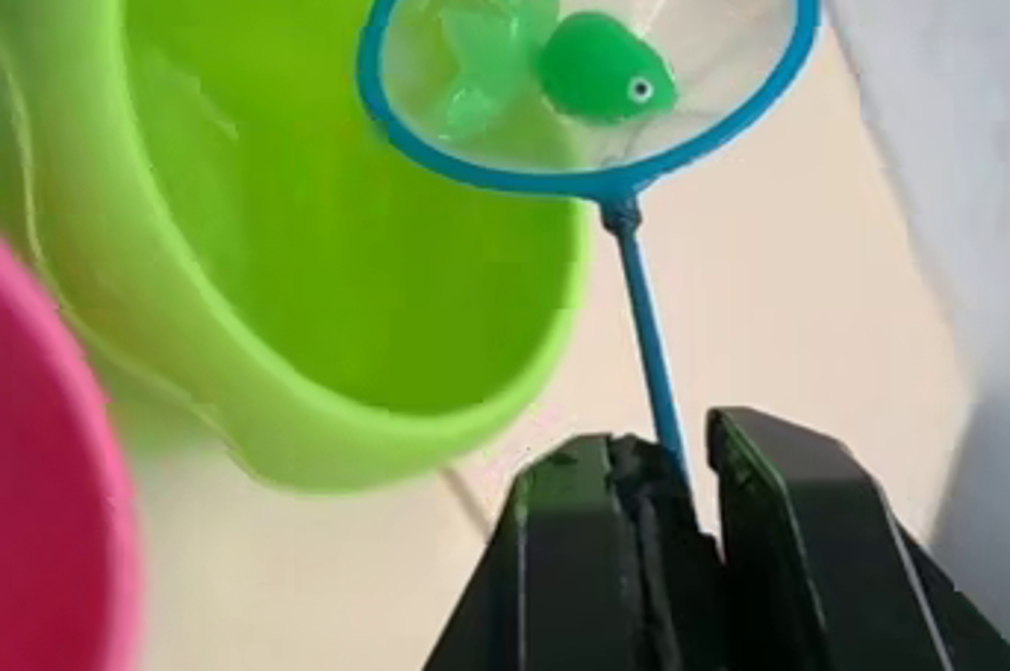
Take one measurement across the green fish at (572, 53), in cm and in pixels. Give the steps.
Physical size: about 3.3 cm
Edge pixels: (456, 62), (653, 47)
Apparent size = sqrt((653 - 456)^2 + (62 - 47)^2) = 198 px
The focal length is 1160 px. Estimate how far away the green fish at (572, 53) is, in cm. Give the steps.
Distance from the camera = focal length * physical size / apparent size = 1160 * 3.3 / 198 = 19.3 cm
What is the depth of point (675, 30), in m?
0.190
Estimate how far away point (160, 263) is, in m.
0.158
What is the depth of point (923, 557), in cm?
7.2
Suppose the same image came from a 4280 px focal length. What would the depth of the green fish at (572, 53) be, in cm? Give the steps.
Distance from the camera = focal length * physical size / apparent size = 4280 * 3.3 / 198 = 71.3 cm
